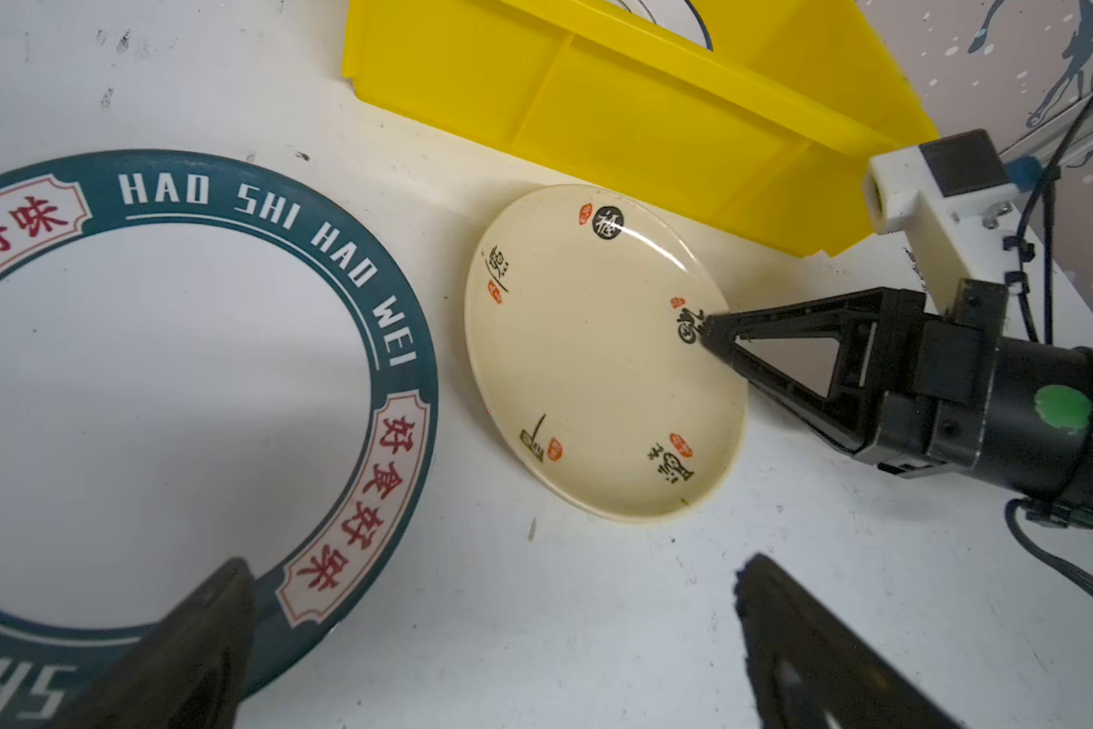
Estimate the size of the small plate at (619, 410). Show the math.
Real size: about 15.6 cm
Edge pixels: (561, 186), (646, 520)
Size in pixels = sqrt((646 - 561)^2 + (520 - 186)^2) = 345 px
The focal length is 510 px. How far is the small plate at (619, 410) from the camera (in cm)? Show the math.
Distance = focal length * real size / size in pixels = 510 * 15.6 / 345 = 23.1 cm
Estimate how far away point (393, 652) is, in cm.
16.4
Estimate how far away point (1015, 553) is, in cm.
30.1
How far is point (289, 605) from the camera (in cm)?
15.0
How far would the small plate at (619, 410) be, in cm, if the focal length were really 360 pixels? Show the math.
Distance = focal length * real size / size in pixels = 360 * 15.6 / 345 = 16.3 cm
